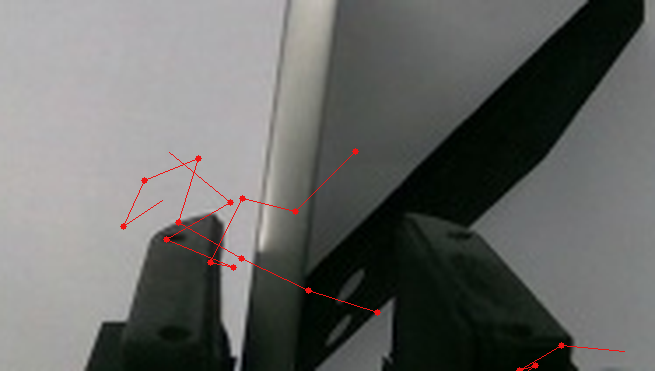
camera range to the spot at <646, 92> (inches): 9
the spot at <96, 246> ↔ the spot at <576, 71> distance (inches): 6
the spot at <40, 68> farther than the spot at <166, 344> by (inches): 8
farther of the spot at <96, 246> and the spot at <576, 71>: spot at <96, 246>
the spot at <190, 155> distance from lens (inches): 10
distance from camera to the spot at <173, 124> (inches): 10
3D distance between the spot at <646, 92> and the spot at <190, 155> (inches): 5
